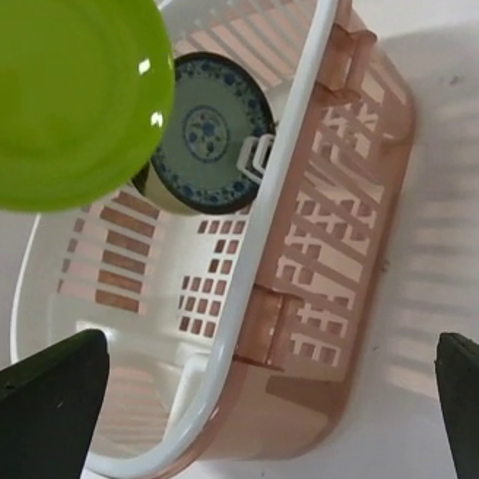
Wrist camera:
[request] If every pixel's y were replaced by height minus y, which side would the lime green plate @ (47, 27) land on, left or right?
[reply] Left
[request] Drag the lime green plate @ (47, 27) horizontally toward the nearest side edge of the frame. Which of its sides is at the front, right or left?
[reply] Left
